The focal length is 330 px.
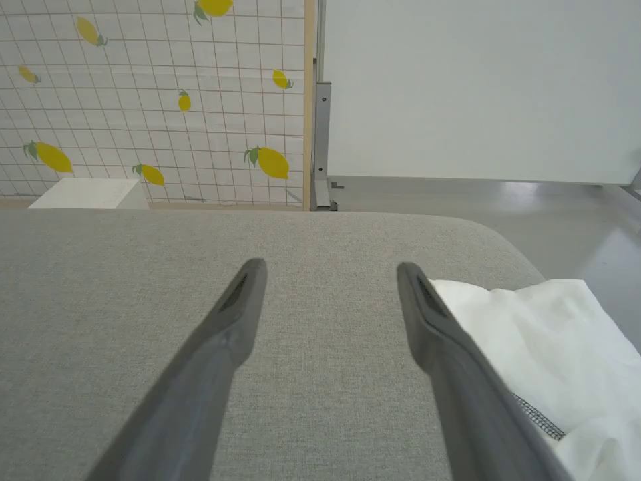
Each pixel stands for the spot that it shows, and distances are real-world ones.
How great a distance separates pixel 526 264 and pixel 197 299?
379 mm

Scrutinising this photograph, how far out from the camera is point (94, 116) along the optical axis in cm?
80.5

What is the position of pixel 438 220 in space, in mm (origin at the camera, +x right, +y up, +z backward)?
(162, 27, -453)

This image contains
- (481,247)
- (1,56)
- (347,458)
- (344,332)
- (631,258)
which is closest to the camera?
(347,458)

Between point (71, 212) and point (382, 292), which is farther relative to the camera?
point (71, 212)

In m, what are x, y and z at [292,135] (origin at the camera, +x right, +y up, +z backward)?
(-0.070, 0.269, -0.849)

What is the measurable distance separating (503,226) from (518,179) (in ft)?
0.691

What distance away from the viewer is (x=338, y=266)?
13.64 inches

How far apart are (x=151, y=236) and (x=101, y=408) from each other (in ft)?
0.652

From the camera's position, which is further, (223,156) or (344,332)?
(223,156)

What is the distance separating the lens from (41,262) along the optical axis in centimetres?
32.4

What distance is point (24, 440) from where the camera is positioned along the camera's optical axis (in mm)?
199

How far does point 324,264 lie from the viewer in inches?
13.73

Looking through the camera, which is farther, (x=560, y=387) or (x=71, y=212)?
(x=71, y=212)

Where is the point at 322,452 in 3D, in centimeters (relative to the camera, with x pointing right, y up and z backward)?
(0.2, -13.5, -20.7)

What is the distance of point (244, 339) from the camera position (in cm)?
8.1

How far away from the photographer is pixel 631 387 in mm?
214

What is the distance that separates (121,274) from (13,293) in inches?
3.66

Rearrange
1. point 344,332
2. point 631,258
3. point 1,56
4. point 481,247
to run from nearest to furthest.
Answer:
point 344,332 < point 481,247 < point 1,56 < point 631,258

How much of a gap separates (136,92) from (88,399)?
77.2cm

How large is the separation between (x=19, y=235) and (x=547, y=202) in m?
1.463

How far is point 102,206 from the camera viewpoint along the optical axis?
0.814 m

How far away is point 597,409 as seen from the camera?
207 mm
